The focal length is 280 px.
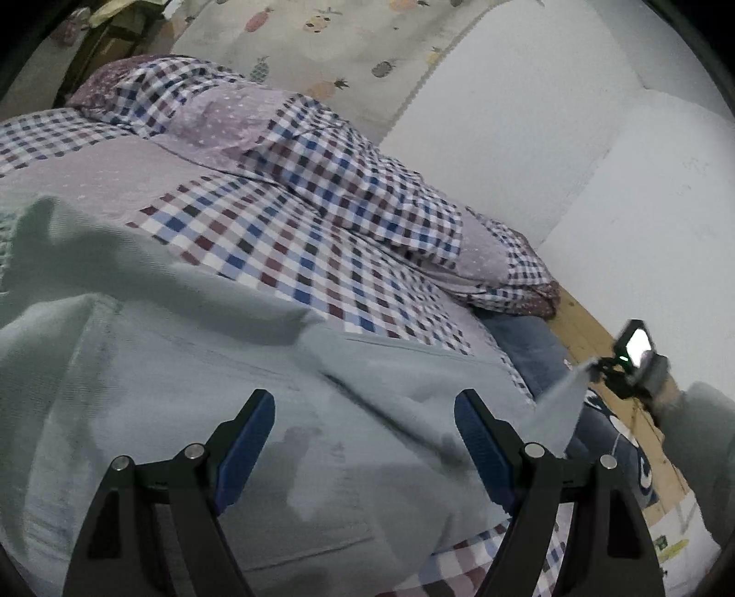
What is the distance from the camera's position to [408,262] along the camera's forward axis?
30.83 inches

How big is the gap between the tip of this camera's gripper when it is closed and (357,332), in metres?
0.235

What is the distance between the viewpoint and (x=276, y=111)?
0.510m

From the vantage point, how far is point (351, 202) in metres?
0.671

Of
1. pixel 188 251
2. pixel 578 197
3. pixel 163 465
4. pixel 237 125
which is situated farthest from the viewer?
pixel 578 197

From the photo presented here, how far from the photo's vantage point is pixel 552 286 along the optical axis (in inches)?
37.98

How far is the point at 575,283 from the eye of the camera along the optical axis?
3.576 ft

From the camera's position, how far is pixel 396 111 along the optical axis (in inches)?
36.16

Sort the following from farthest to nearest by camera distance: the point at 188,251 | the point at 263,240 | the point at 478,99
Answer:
the point at 478,99, the point at 263,240, the point at 188,251

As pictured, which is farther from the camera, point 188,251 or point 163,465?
point 188,251

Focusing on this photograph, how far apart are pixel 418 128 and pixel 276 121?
70.7cm

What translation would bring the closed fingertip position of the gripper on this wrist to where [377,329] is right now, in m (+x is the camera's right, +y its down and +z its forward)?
(0.022, -0.020, 0.276)

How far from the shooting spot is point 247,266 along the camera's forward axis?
32.8 centimetres

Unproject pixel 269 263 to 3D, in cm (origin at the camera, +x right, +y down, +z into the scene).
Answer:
(-12.7, -7.6, 36.6)

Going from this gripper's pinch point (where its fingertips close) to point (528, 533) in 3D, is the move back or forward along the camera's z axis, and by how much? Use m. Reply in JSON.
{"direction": "back", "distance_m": 0.091}

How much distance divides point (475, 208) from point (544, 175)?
48.0 centimetres

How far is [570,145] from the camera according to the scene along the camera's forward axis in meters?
0.997

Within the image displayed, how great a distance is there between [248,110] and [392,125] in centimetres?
68.7

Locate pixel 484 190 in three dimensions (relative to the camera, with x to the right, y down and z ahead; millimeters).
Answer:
(573, -600, 1139)

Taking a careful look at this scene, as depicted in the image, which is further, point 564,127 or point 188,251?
point 564,127

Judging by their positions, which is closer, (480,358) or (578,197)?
(480,358)

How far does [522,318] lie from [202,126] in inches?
47.75

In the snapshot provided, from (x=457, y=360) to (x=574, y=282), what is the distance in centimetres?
106.5

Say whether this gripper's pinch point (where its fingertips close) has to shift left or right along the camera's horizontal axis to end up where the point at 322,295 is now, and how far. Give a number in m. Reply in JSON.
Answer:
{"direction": "left", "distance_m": 0.055}

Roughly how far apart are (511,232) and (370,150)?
71.8 cm

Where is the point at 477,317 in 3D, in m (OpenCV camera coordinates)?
(0.439, -0.005, 1.023)

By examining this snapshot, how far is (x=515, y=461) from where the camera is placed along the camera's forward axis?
6.5cm
